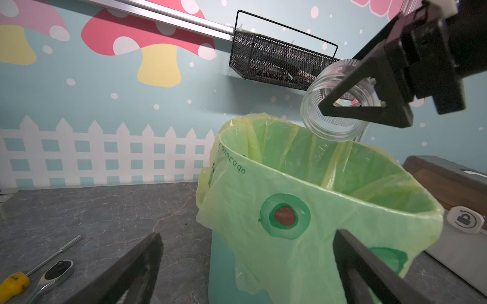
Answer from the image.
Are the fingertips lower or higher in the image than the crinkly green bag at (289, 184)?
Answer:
lower
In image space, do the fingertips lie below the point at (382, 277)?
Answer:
no
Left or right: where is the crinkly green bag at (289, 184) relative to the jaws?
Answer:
right
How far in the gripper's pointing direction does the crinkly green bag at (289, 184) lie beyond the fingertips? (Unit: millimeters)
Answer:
43
